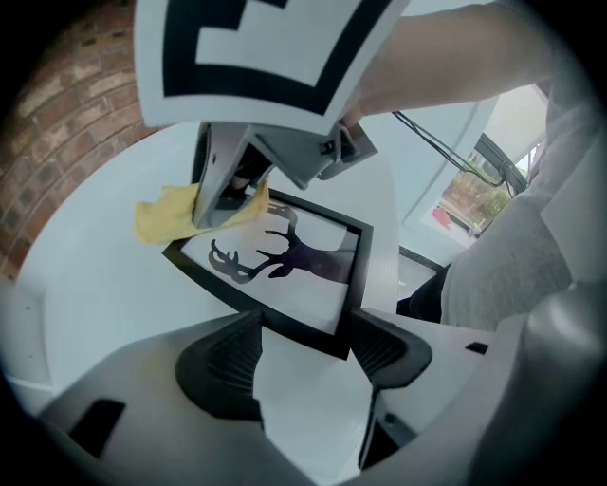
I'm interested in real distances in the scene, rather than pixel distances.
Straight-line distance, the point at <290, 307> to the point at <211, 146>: 13.9 cm.
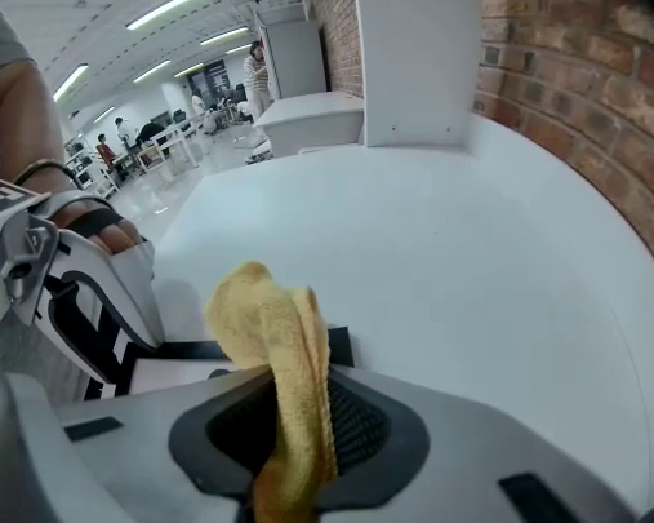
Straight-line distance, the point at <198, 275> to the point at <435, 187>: 32.3 cm.
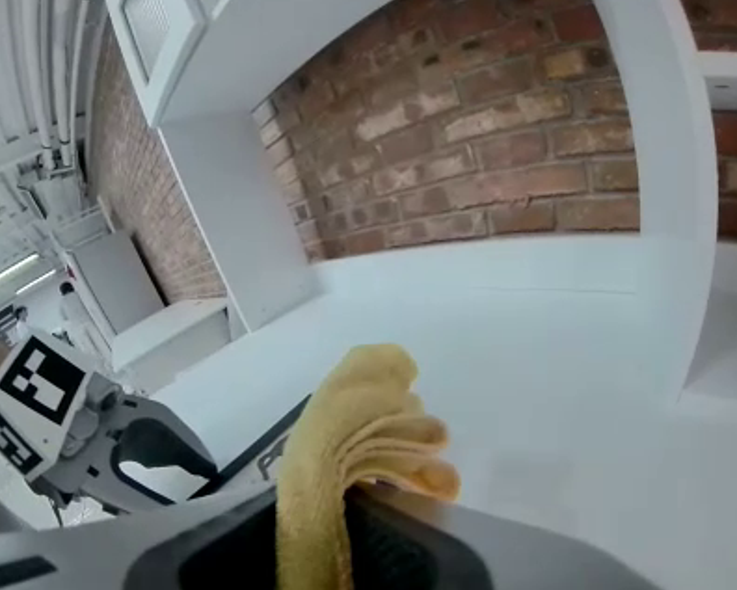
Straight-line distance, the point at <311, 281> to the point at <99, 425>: 63.4 cm.
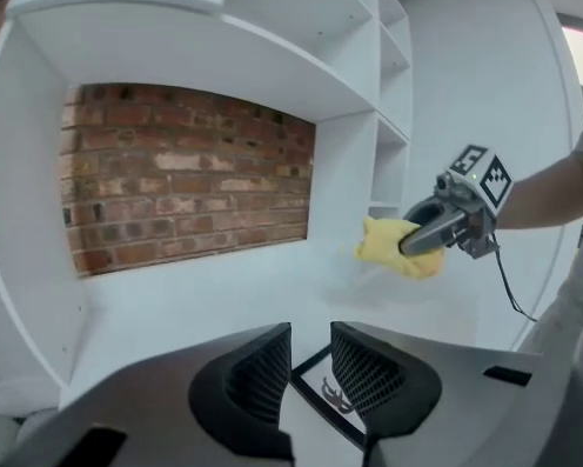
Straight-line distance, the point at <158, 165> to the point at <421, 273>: 61.7 cm.
